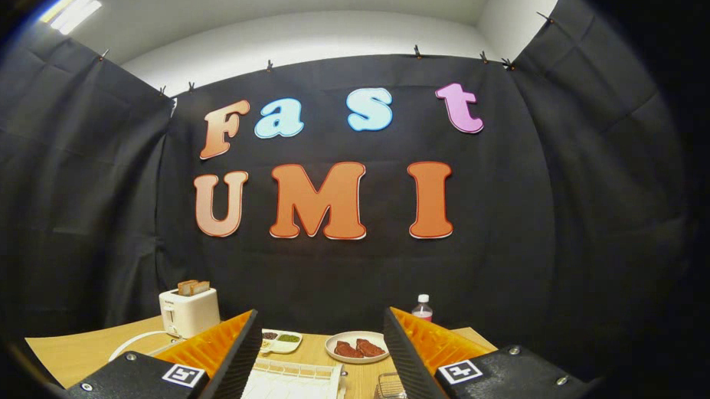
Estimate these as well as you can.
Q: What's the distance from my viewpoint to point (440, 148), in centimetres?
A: 86.3
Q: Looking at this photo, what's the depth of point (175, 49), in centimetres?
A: 144.2
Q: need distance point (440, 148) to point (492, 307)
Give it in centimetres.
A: 68.0
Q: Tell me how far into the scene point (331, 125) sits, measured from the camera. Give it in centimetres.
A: 93.5
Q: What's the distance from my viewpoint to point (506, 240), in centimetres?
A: 76.1
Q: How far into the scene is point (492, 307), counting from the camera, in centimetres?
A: 71.6
